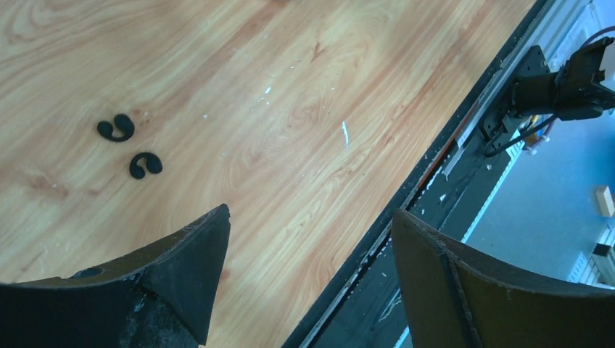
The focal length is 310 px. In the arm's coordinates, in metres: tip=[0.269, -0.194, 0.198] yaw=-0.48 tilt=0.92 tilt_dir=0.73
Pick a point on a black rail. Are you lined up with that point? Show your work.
Black rail: at (450, 159)
Where the gripper would land if it went straight down: (232, 185)
Error right in the picture ≈ 0.321 m
Error up in the picture ≈ 0.031 m
Picture right, in the arm's axes = (cos(yaw), sin(yaw)) = (cos(-0.48), sin(-0.48)) = (0.887, -0.462)
Picture up, in the arm's axes = (-sin(yaw), cos(yaw)) = (0.462, 0.887)
Move = error right · picture right + error up · picture up = 0.321 · (0.887, -0.462) + 0.031 · (0.462, 0.887) = (0.299, -0.121) m
Target = tip + move = (0.269, -0.194) + (0.299, -0.121) = (0.568, -0.315) m
Distance to move = √(0.299² + (-0.121)²) = 0.323 m
Lined up (within 0.02 m)? 0.323 ≥ 0.02, so no
